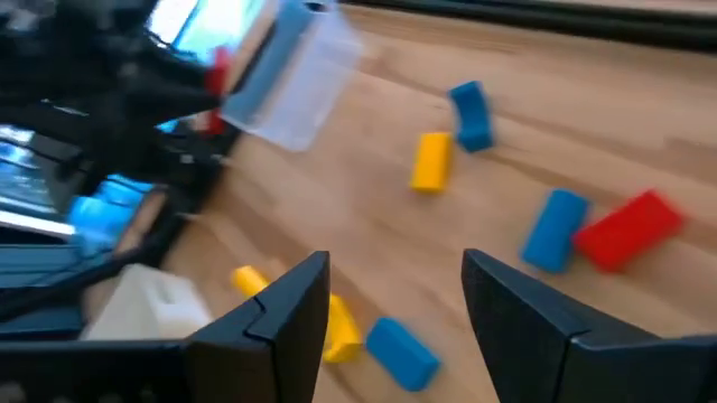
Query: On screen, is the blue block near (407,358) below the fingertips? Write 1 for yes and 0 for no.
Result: 1
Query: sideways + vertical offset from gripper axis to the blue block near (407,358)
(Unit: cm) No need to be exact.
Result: Right 2 centimetres, down 17 centimetres
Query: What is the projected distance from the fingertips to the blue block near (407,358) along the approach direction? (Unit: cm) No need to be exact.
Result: 14 centimetres
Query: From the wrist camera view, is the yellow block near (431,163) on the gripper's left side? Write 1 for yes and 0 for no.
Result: 0
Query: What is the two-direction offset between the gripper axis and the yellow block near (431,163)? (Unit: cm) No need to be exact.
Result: Right 6 centimetres, down 4 centimetres
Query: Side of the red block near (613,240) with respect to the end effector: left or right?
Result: Right
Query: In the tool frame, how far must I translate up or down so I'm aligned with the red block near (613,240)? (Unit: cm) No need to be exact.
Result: Down 6 centimetres
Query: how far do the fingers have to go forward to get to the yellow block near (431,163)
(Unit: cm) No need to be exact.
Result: 26 centimetres
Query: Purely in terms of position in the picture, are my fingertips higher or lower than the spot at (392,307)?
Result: Higher
